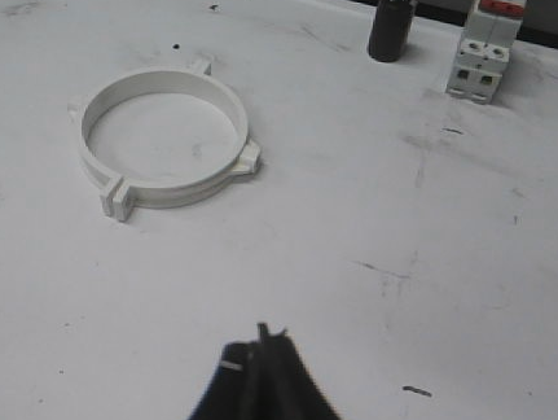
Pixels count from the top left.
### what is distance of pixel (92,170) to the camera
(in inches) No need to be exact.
17 in

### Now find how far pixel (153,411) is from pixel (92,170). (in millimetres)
170 mm

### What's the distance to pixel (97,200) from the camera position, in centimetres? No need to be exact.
42 cm

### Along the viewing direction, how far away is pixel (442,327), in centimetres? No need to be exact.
38 cm

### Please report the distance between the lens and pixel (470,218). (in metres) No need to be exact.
0.44 m

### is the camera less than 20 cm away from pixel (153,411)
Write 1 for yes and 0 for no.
0

